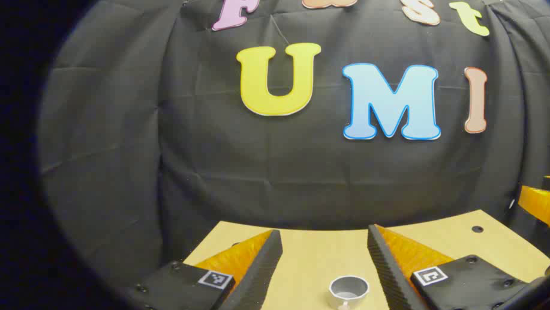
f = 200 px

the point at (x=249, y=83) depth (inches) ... 28.9
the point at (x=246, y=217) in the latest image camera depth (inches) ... 31.3
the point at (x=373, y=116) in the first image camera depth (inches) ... 25.2
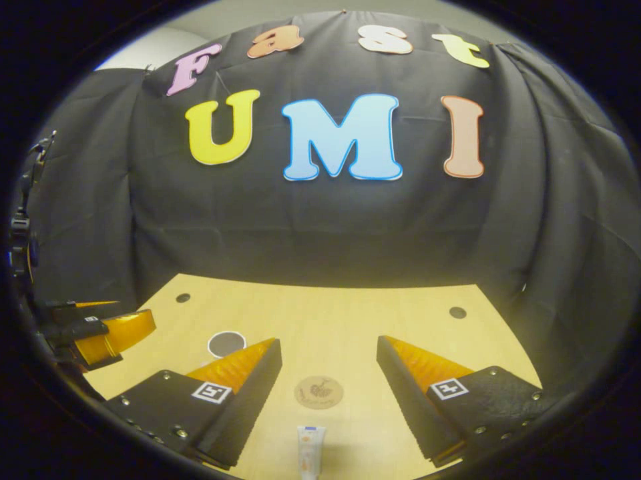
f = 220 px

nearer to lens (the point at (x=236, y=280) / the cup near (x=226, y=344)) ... cup near (x=226, y=344)
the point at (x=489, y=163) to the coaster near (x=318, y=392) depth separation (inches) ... 7.6
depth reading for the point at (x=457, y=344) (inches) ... 14.5
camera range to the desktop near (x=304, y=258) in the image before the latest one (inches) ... 20.9
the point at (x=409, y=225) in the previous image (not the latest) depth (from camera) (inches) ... 23.5
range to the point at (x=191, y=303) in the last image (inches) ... 22.8
